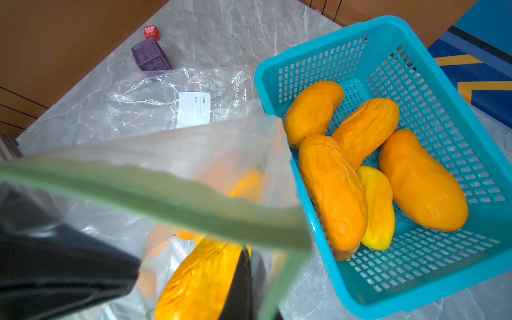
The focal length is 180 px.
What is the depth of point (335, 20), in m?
0.45
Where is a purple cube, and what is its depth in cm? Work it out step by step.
Pixel: (150, 57)
Endpoints: (138, 66), (163, 51)
Span in the image = √((163 − 138)² + (66 − 51)²) = 29 px
Actual span ≈ 6.0 cm
Distance from the camera = focal length × actual span ÷ span in the image = 180 × 6.0 ÷ 29 = 37.2 cm
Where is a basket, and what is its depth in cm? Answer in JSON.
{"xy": [374, 56], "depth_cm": 33.2}
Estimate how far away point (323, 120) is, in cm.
30.6
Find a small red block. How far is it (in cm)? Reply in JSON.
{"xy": [150, 30], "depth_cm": 44.1}
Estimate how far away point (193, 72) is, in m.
0.41
